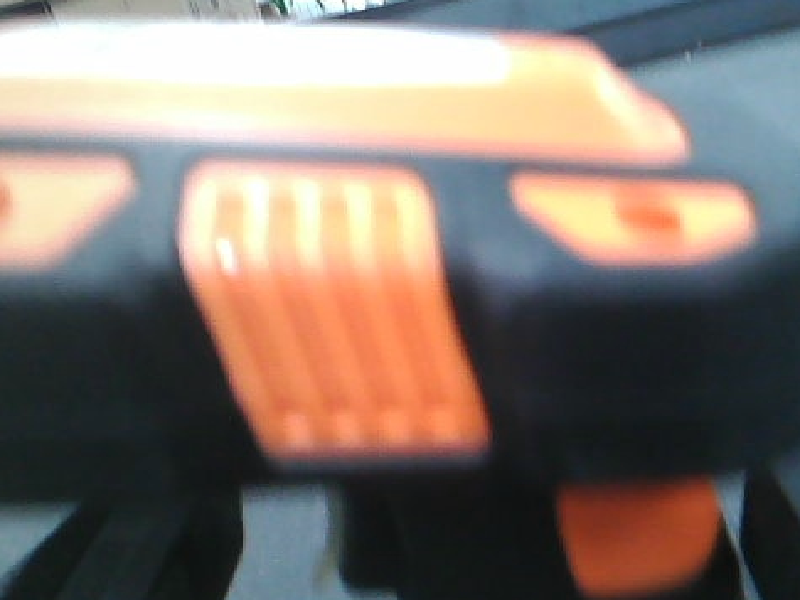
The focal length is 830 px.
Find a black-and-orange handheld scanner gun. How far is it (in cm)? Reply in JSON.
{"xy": [251, 251], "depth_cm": 5.7}
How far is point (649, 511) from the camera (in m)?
0.083
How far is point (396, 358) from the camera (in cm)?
6.0
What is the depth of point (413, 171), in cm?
6.5
